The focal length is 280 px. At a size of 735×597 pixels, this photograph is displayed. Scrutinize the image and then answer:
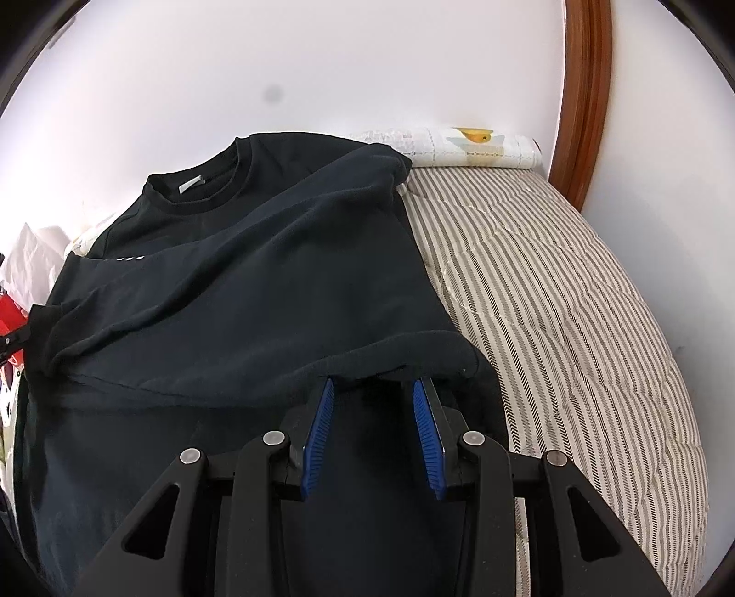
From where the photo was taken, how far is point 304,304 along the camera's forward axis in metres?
0.163

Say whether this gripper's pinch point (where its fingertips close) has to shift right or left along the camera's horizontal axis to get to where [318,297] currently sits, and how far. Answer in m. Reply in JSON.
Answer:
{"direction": "left", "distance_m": 0.034}

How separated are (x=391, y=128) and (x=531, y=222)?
221 mm

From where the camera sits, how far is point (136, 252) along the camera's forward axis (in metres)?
0.257

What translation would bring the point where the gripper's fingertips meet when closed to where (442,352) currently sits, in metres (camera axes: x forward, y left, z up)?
(0.006, -0.032, 0.018)

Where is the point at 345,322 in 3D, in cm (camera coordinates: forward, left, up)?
(15.9, 1.6, -0.5)

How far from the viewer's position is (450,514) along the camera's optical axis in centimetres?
10.4

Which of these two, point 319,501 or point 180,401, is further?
point 180,401

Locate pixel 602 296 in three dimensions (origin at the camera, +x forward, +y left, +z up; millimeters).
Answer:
(189, -199, 15)

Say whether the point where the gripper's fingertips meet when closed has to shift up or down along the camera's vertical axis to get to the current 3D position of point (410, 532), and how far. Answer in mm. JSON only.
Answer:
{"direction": "down", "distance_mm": 63}

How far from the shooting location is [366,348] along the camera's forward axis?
13.5 centimetres

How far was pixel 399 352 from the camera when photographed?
13.4cm

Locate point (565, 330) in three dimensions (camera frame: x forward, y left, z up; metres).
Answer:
(0.176, -0.142, -0.012)

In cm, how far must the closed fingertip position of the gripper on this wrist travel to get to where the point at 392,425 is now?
2.1

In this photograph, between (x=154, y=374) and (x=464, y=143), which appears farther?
(x=464, y=143)

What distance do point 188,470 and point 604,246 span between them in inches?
14.49

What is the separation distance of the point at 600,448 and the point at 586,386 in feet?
0.147

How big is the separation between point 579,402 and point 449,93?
0.388 meters

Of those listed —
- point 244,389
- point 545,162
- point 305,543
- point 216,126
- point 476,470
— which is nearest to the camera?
point 476,470

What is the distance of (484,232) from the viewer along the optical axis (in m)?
0.247

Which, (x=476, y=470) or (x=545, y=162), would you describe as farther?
(x=545, y=162)

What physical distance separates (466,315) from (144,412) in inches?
9.39

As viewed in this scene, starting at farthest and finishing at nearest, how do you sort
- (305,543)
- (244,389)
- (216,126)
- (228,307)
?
(216,126) → (228,307) → (244,389) → (305,543)

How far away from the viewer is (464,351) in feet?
0.447

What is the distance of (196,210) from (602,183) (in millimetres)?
591

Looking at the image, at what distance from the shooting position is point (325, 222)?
187 mm

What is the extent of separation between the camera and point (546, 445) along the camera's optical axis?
0.428 feet
